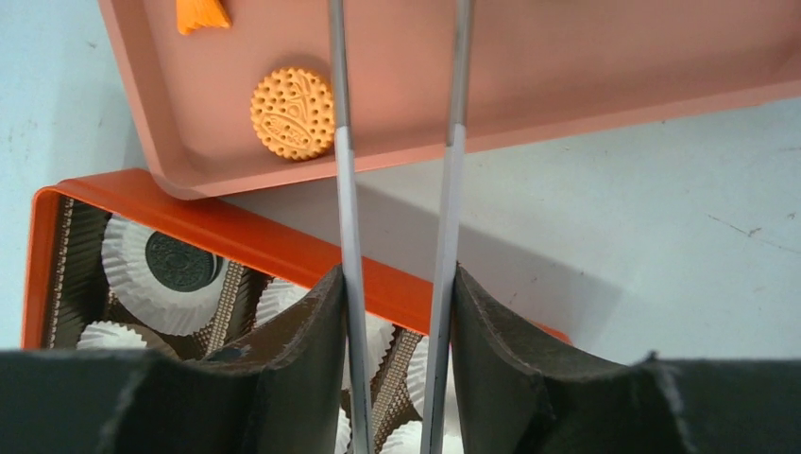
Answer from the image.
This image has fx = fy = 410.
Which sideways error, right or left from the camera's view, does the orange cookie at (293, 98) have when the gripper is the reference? left
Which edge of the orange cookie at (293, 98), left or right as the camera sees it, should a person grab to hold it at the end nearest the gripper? right
